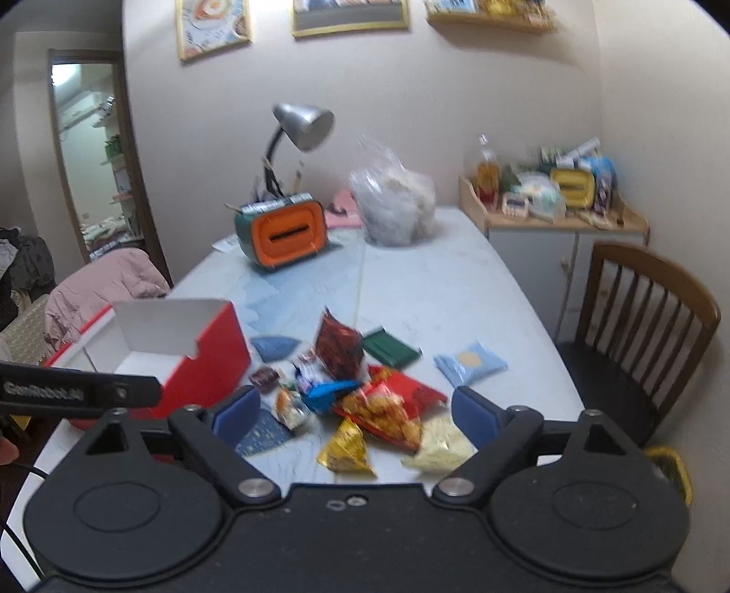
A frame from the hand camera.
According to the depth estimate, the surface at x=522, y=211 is 846 millimeters from the camera.
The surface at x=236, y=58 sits 893 millimeters from the camera.
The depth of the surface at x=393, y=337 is 498 millimeters.
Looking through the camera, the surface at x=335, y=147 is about 1062 millimeters away.
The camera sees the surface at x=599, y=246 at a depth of 752 millimeters.
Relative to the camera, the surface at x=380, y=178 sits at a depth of 775 millimeters.
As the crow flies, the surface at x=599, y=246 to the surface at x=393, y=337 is 695 millimeters.
